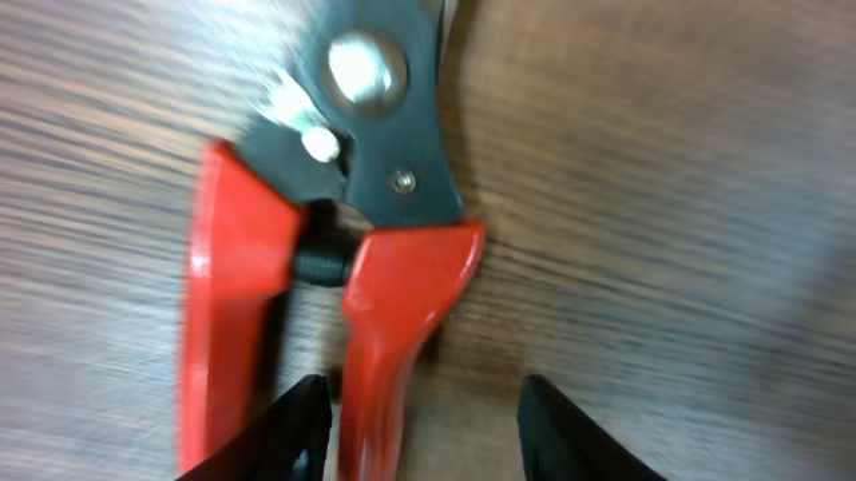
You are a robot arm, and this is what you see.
To reach the orange-and-black-handled pliers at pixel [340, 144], how far do I go left or right, up or down, forward or back, in millimetres? A rough figure will do. Count right and up and forward as positive.
[-15, +54, +4]
